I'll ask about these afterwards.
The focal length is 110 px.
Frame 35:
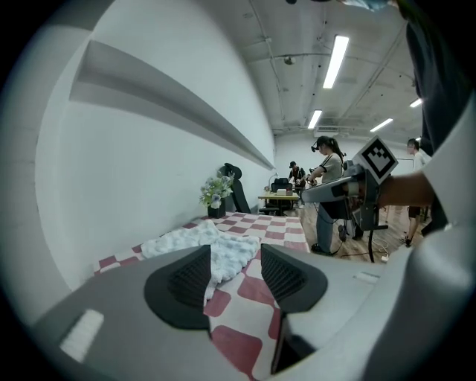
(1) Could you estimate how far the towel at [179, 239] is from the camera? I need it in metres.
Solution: Roughly 0.39 m.
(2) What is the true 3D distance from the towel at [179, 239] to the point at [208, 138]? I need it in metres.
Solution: Roughly 0.77 m.
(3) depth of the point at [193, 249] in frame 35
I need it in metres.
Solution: Roughly 0.10 m.
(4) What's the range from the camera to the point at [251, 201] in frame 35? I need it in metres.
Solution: Roughly 1.89 m.
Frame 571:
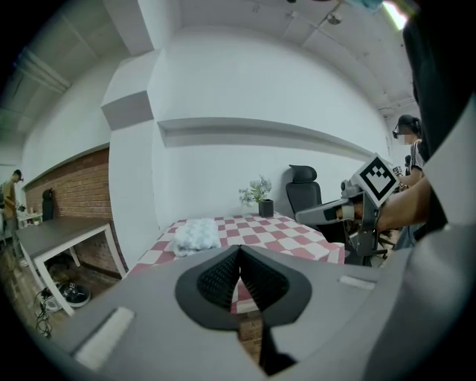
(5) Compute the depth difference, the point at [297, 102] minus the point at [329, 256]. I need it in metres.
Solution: Roughly 0.49 m.
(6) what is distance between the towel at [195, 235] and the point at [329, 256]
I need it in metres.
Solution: Roughly 0.51 m.
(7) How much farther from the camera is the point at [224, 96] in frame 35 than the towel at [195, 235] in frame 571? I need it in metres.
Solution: 0.38 m.
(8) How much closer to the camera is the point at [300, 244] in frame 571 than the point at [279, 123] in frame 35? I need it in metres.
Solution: 3.23 m.
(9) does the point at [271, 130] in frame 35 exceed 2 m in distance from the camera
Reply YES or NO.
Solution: YES.
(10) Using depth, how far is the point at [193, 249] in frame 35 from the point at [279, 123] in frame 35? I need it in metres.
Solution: Roughly 4.62 m.
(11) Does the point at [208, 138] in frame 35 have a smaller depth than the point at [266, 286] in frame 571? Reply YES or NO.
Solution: NO.
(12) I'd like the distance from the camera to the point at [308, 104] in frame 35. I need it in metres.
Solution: Roughly 2.53 m.
